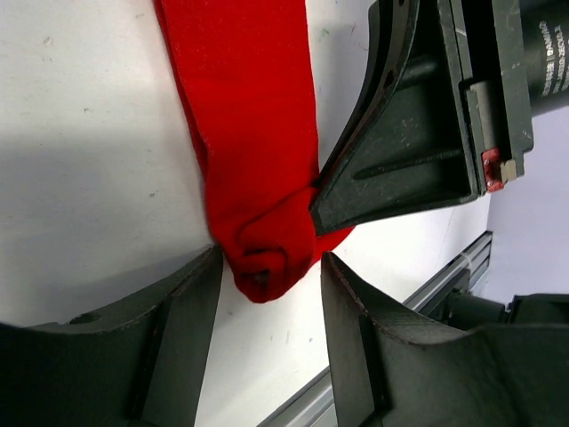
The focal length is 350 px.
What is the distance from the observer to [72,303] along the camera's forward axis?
0.366ft

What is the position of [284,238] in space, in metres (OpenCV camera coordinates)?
(0.001, 0.010, 0.152)

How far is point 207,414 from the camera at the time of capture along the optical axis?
0.541 ft

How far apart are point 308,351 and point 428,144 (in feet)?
0.485

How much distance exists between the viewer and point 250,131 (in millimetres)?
150

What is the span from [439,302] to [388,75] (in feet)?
1.085

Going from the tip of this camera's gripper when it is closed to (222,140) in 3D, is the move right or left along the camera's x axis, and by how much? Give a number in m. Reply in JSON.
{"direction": "left", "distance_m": 0.019}

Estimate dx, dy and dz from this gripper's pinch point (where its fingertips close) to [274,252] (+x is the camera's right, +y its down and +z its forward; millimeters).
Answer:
(2, -2, 3)

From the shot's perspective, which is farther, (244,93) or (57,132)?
(244,93)

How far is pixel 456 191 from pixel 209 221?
0.375ft

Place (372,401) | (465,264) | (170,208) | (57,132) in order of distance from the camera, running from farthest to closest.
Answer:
(465,264) → (170,208) → (57,132) → (372,401)

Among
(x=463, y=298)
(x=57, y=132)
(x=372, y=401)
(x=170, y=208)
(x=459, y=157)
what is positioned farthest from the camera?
(x=463, y=298)

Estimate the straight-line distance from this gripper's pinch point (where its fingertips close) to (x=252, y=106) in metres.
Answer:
0.066

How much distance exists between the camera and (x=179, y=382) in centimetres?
9.4

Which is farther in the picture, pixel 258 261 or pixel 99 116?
pixel 258 261

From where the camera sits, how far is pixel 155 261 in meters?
0.132

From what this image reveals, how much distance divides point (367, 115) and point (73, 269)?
5.25 inches

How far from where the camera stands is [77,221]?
4.30 inches

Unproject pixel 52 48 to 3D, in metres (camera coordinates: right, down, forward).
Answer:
(-0.065, -0.047, 0.098)

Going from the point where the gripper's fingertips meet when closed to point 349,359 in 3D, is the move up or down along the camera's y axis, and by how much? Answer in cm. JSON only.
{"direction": "down", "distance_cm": 1.8}

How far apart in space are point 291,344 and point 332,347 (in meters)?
0.104

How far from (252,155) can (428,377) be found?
0.119 metres

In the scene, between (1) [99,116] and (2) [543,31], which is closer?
(1) [99,116]

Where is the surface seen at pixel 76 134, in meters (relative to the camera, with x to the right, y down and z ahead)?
(-0.063, -0.025, 0.106)

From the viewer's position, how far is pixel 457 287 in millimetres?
456

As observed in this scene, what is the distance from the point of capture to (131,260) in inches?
4.91

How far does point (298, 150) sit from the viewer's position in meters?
0.170
